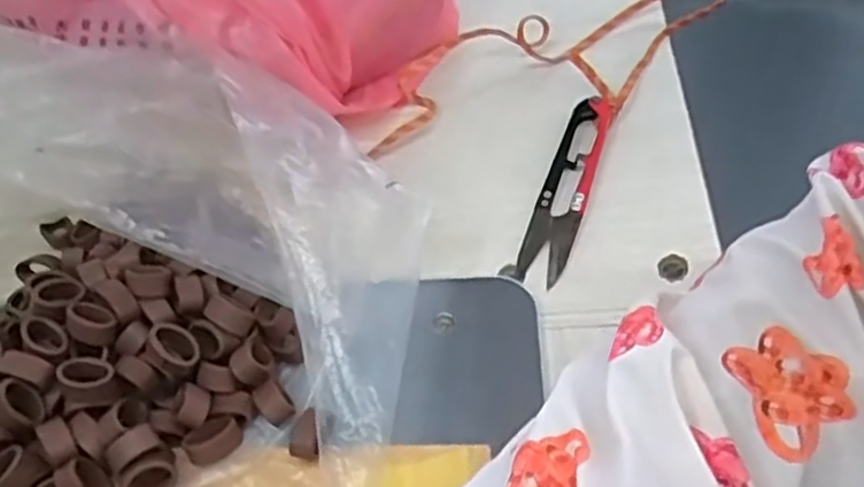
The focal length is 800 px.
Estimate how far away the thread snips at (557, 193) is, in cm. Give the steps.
Opposite edges: (587, 98), (523, 279)
Real size ~ 8.8 cm
Apparent size = sqrt((587 - 523)**2 + (279 - 98)**2) = 192 px
Depth = focal length * real size / apparent size = 800 * 8.8 / 192 = 36.7 cm
